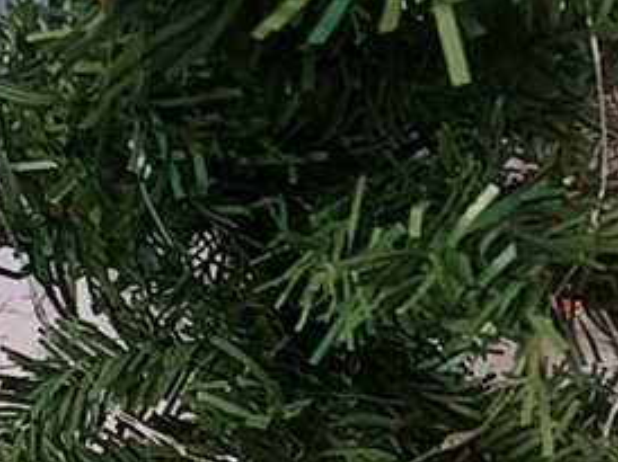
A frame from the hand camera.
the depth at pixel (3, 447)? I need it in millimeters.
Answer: around 210 mm
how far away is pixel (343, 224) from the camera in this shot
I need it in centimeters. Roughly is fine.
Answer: around 14 cm
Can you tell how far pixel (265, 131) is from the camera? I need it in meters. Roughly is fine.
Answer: around 0.14 m
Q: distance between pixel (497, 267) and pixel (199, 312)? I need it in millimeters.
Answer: around 66 mm
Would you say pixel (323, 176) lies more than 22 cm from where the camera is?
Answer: no
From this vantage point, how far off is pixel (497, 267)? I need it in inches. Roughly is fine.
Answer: around 5 in
